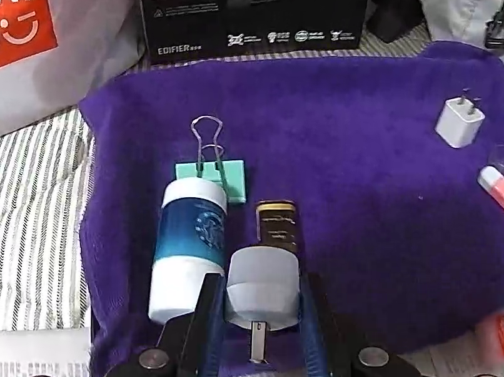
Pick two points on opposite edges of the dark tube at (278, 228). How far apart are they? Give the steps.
Real size ≈ 2.3 cm
Edges: (257, 228), (298, 228)
Apparent size = 298 - 257 = 41 px
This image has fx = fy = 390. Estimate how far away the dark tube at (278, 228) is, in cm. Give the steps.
Distance = focal length × real size / apparent size = 390 × 2.3 / 41 = 21.9 cm
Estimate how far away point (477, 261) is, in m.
0.213
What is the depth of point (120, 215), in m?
0.201
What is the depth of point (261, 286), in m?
0.108
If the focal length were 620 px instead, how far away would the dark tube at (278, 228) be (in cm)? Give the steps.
Distance = focal length × real size / apparent size = 620 × 2.3 / 41 = 34.8 cm
